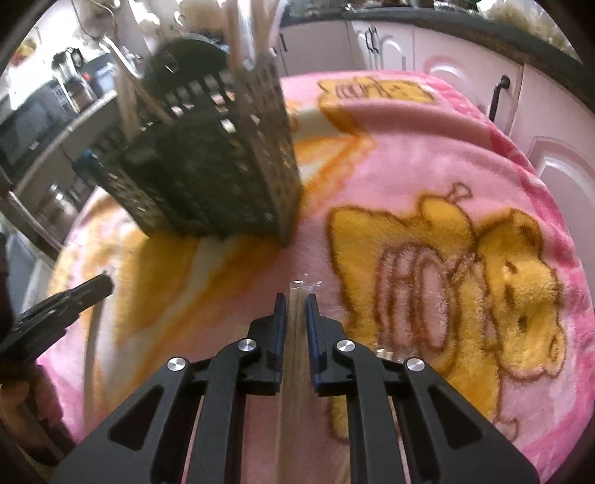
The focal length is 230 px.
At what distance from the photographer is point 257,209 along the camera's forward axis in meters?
0.149

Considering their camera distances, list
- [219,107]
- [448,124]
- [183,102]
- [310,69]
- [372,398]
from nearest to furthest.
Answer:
[372,398], [219,107], [183,102], [448,124], [310,69]

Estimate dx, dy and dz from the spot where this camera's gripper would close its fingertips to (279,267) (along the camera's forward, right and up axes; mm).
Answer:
(31, -13, 21)

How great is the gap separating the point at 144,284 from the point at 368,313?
192 millimetres

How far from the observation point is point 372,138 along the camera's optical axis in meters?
0.226

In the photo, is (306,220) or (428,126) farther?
(428,126)

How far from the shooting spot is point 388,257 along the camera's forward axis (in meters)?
0.146

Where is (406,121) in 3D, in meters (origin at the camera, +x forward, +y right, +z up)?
(0.224, 0.134, 0.150)

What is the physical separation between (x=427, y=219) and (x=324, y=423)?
0.516ft

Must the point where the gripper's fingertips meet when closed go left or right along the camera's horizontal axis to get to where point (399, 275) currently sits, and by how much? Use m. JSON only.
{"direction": "right", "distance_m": 0.066}

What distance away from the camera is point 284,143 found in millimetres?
149

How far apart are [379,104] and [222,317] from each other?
0.287 metres

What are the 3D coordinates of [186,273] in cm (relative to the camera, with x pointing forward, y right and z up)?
(17.4, -9.2, -2.4)

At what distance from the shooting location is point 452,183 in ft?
0.553

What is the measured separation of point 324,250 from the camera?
160 millimetres

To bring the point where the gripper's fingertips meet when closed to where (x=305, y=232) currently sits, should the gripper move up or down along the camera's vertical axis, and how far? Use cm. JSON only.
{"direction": "up", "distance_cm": 4.6}

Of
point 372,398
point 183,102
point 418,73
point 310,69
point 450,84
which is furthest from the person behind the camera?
point 310,69

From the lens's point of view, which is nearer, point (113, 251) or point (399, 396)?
point (399, 396)

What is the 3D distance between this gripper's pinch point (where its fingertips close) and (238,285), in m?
0.052

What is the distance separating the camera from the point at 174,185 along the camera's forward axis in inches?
5.55

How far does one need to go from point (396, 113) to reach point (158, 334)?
1.110 feet

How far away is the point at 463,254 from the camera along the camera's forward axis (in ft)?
0.434

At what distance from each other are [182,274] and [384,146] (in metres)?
0.234

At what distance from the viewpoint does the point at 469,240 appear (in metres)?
0.136

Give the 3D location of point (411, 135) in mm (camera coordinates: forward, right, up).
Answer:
(219, 134, 127)

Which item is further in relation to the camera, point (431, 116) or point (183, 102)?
point (431, 116)

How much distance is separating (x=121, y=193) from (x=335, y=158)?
211 mm
